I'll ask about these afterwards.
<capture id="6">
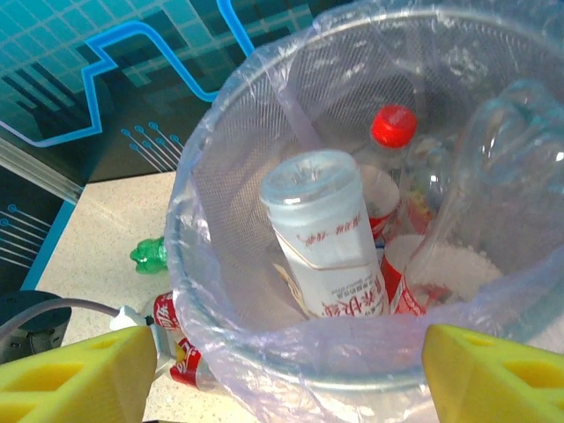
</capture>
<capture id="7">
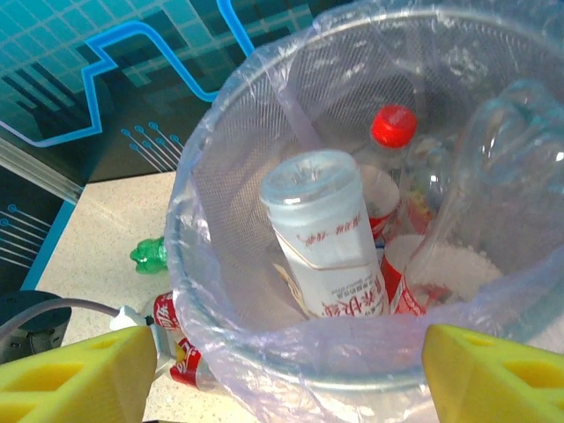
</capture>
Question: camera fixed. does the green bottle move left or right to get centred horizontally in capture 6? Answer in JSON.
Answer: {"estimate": "right"}

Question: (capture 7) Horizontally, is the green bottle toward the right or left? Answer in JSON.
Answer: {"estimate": "left"}

